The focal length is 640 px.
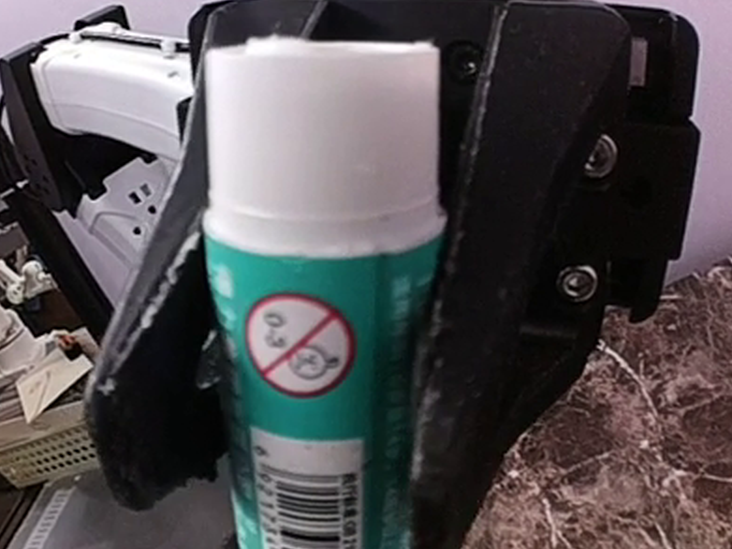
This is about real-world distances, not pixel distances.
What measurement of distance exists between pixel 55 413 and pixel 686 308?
70.5 cm

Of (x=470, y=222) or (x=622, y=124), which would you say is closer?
(x=470, y=222)

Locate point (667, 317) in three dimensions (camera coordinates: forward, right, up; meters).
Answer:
(0.550, 0.279, -0.043)

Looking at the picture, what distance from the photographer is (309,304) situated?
0.054 m

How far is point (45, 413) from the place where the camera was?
2.322ft

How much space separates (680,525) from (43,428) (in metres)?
0.705

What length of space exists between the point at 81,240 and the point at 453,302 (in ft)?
2.180

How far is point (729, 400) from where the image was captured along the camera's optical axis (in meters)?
0.434

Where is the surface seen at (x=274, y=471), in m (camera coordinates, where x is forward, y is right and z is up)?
(0.062, -0.009, -0.020)

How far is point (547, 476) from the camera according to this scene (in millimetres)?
463

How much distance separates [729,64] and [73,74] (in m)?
0.564

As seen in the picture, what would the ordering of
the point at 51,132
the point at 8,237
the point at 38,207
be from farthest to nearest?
the point at 8,237
the point at 38,207
the point at 51,132

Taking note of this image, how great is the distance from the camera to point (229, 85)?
5.1 centimetres

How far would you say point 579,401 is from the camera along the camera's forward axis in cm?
51.7

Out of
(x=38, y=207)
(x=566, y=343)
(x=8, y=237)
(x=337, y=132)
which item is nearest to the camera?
(x=337, y=132)

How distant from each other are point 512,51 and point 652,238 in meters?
0.053

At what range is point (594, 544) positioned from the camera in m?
0.391

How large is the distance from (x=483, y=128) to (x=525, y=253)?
1.8 centimetres

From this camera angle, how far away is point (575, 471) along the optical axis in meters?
0.456

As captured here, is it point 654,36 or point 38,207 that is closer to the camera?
point 654,36

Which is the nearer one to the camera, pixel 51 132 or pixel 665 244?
pixel 665 244

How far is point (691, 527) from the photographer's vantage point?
1.186 feet

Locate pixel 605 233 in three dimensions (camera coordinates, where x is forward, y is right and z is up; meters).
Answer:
(0.113, 0.044, 0.007)
